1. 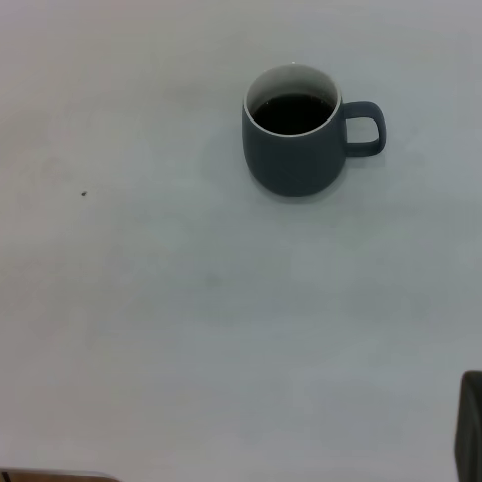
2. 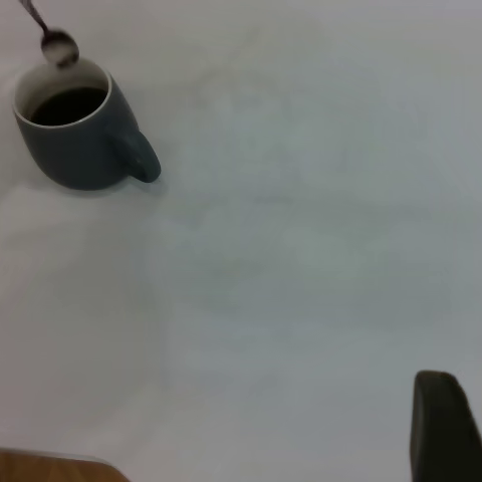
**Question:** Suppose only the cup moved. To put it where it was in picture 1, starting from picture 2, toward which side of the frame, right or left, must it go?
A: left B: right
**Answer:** B: right

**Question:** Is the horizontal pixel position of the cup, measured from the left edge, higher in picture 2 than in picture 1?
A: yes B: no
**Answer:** B: no

